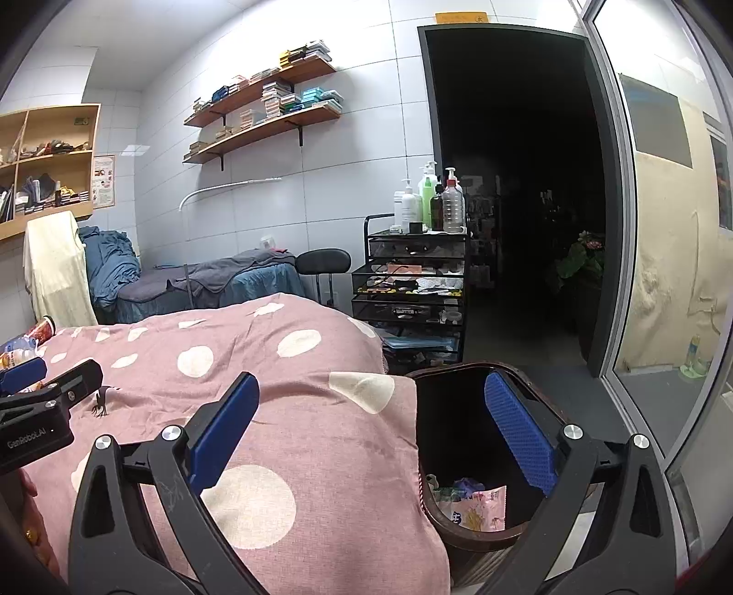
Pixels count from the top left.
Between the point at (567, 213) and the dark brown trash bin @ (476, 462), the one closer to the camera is the dark brown trash bin @ (476, 462).
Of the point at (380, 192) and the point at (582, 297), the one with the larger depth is the point at (582, 297).
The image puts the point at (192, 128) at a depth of one hundred sixty-four centimetres.
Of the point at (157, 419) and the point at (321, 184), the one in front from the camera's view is the point at (157, 419).
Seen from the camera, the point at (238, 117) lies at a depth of one hundred forty-nine centimetres.
